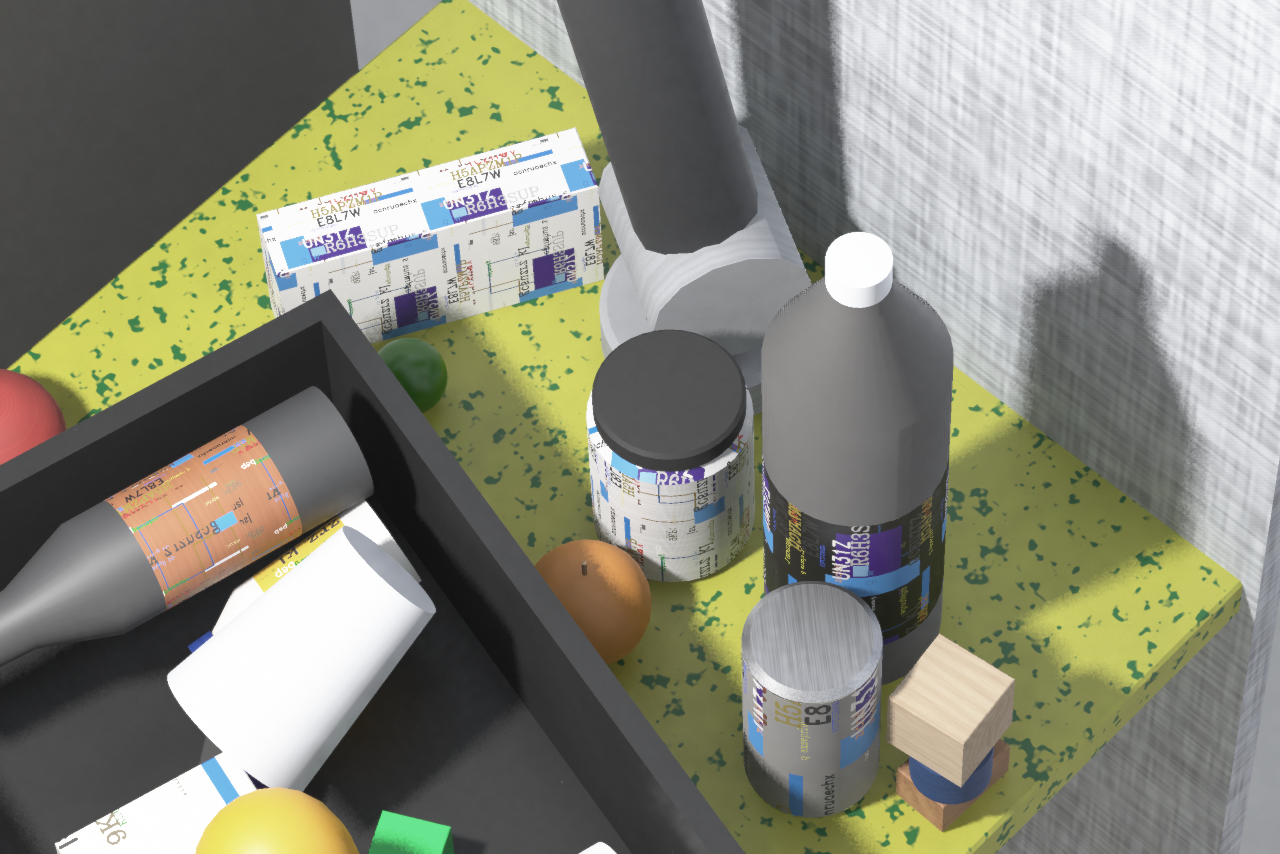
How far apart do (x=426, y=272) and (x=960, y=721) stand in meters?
0.391

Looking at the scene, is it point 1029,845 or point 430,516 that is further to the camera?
point 1029,845

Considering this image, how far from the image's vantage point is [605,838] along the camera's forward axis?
242.6cm

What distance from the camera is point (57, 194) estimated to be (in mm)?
2748

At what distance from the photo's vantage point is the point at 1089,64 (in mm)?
2270

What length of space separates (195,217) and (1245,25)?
68.9 centimetres

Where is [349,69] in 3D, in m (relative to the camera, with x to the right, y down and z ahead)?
(-0.168, -0.207, 2.914)

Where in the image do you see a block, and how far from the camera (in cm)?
[950,710], 235.2 cm

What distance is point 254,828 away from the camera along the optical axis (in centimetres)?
226.4

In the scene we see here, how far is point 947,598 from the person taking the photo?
2496mm

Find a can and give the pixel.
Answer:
(811, 698)

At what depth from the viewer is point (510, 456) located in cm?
254.7

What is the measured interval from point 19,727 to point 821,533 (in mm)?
418

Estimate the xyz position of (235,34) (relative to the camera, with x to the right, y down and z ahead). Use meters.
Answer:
(-0.225, -0.218, 2.792)

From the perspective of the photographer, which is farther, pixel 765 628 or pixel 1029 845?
pixel 1029 845

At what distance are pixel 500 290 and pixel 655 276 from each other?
139mm

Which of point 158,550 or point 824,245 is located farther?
point 824,245

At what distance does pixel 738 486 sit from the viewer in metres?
2.454

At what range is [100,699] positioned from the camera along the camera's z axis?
2.475 metres
